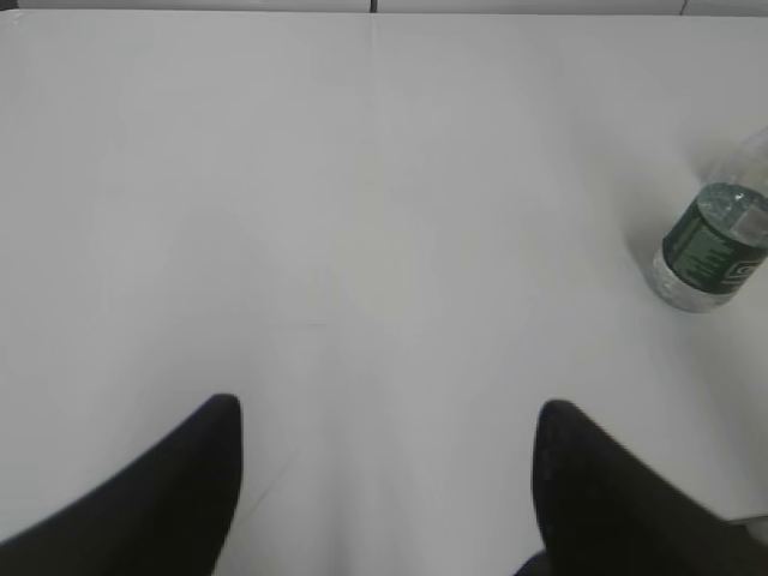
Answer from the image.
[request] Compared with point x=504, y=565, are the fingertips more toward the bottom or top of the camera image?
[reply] Top.
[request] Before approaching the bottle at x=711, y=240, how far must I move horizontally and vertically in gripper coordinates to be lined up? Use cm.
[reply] Right: 18.7 centimetres and down: 3.3 centimetres.
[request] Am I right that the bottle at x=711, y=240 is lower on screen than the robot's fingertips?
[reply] No.
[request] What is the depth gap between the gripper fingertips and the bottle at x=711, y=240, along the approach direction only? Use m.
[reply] 0.235 metres.
